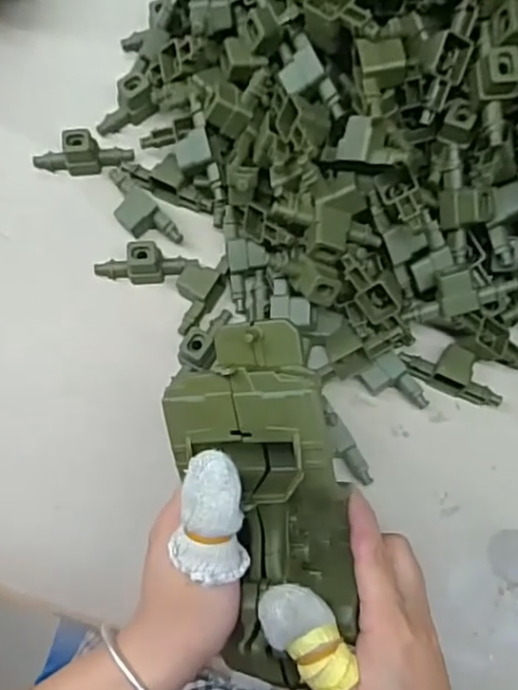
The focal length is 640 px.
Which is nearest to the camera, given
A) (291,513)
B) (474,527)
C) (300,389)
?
(300,389)

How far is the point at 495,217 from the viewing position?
39.7 centimetres

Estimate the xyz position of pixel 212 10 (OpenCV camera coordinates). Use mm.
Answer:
(-30, -204, 445)

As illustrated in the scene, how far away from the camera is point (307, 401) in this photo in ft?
0.899

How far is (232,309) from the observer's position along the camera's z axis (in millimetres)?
432

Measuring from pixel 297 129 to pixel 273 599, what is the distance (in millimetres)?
264

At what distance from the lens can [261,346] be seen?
315 millimetres

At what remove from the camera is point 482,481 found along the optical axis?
398 mm

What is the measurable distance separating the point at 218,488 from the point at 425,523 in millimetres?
169

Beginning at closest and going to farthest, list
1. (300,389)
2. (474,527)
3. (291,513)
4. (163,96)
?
(300,389) < (291,513) < (474,527) < (163,96)

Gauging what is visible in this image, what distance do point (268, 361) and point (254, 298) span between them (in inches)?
4.75

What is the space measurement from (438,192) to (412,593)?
9.21 inches

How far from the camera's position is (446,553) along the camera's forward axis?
37.9 cm

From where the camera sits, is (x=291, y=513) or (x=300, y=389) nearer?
(x=300, y=389)

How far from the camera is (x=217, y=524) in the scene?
0.276 meters

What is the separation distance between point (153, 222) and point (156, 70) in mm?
107

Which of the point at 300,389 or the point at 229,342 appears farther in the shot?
the point at 229,342

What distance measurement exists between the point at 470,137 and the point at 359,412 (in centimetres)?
17.1

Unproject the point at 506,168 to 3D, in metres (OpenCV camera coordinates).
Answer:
(0.143, -0.098, 0.397)

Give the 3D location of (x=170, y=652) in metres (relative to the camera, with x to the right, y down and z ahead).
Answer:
(-0.043, 0.150, 0.289)

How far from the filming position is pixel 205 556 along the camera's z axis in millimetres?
280

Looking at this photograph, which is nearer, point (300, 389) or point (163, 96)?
point (300, 389)

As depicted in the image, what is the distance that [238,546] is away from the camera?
0.298 meters
